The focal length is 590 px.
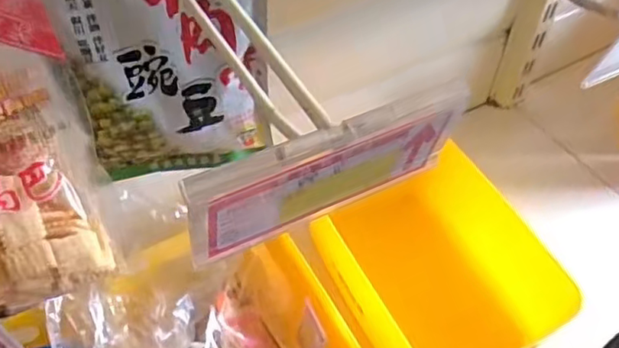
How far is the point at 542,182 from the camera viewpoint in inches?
38.61

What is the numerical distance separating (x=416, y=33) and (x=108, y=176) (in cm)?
60.2

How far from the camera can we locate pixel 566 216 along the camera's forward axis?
37.91 inches

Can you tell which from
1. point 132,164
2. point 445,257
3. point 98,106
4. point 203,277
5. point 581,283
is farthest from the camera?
point 581,283

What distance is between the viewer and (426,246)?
2.969 ft

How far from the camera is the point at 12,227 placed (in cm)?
36.8

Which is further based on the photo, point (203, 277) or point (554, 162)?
point (554, 162)

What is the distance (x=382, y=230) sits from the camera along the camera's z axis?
95.0 cm

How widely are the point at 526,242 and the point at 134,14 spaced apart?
495mm

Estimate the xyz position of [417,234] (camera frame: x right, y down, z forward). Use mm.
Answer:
(168, 94, 914)

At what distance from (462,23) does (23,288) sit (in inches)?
28.48

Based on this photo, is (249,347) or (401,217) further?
(401,217)

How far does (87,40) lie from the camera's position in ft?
1.29

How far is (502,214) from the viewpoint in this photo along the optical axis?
2.274 ft

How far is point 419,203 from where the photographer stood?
902 mm

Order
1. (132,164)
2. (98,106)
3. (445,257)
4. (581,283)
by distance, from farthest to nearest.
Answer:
(581,283) → (445,257) → (132,164) → (98,106)

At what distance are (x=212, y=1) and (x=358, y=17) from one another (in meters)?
0.61

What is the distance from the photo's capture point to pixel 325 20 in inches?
39.07

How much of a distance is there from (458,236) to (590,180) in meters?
0.28

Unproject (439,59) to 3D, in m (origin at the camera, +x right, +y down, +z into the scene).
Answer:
(0.210, -0.187, 0.959)

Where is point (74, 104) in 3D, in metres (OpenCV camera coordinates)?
(-0.174, -0.051, 0.437)

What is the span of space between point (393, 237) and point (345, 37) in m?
0.35

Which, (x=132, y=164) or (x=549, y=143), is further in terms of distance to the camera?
(x=549, y=143)
